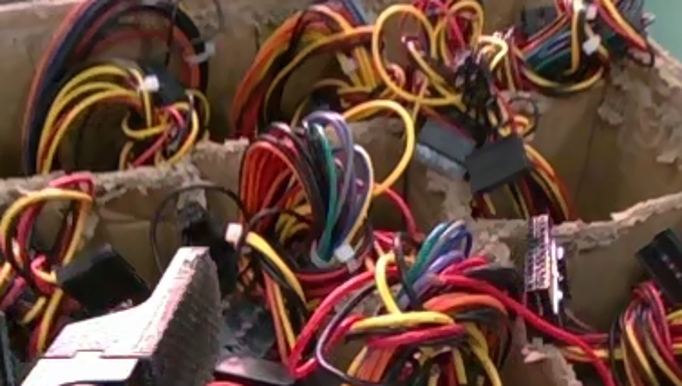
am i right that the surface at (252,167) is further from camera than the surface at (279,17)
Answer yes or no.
No.

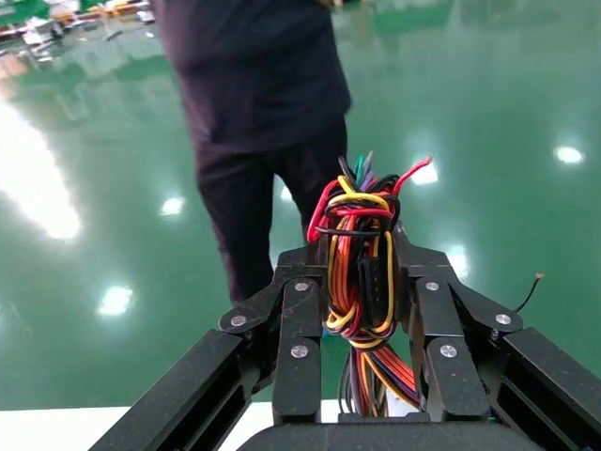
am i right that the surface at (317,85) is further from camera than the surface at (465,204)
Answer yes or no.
No.

